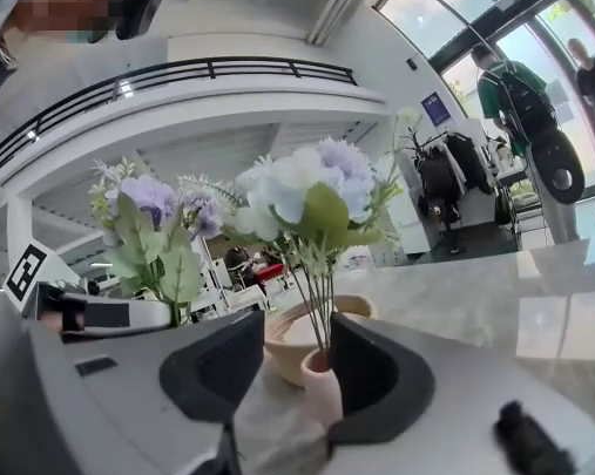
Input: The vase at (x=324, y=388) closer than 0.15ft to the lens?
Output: No.
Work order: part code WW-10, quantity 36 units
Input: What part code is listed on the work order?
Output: The part code listed is WW-10.
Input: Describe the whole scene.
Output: A gripper with dark jaws reaches over a shiny grey tabletop with flowers and a round tan bowl on it. Behind it is a bright white interior with a curved upper balcony and black railing. On the right, clothes hang on a rack and a person in green with a black backpack stands near tall windows.
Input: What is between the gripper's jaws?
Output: A small pink vase with flowers
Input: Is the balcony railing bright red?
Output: No, it's black.
